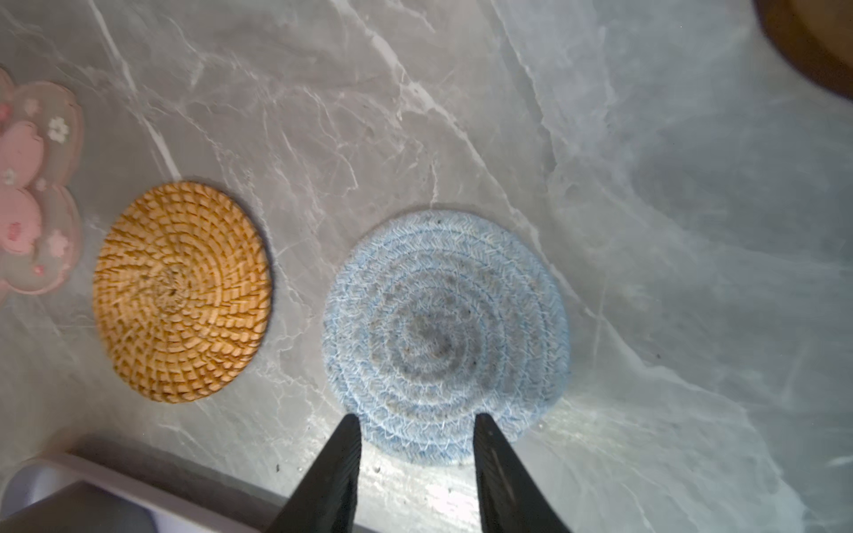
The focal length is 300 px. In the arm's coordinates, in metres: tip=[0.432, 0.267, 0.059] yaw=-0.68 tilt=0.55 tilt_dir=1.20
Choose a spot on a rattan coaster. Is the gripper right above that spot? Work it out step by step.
Rattan coaster: pixel (182, 276)
Spot straight below the gripper: (436, 385)
Gap right in the picture ~ -0.135 m
Gap up in the picture ~ 0.046 m
Picture right, in the arm's axes = (cos(yaw), sin(yaw)) = (cos(-0.68), sin(-0.68)) = (0.778, -0.629)
Picture up, in the arm's axes = (-sin(yaw), cos(yaw)) = (0.629, 0.778)
Move = gap right * picture right + gap up * picture up = -0.135 * (0.778, -0.629) + 0.046 * (0.629, 0.778) = (-0.076, 0.121) m
Target = tip + move = (0.432, 0.267) + (-0.076, 0.121) = (0.356, 0.388) m
Length of the move = sqrt((-0.076)**2 + 0.121**2) = 0.143 m
Lined up (within 0.02 m)? 0.143 >= 0.02, so no
